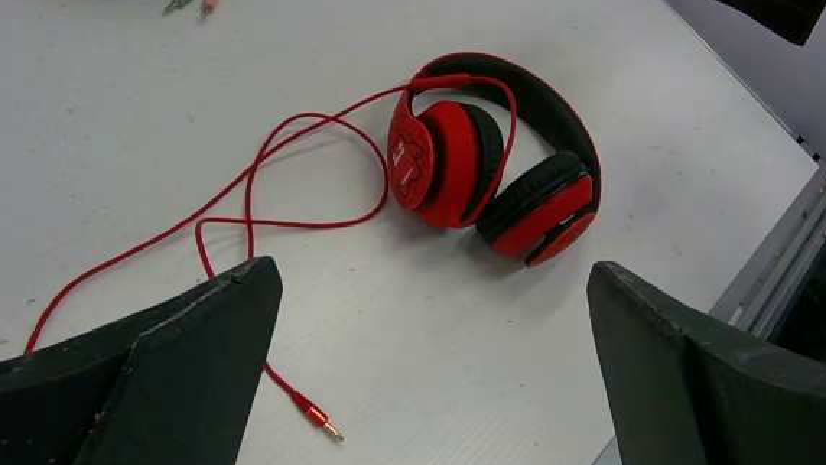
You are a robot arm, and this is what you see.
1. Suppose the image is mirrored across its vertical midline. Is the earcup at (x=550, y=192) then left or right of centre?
Left
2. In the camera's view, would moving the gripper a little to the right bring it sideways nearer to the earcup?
Yes
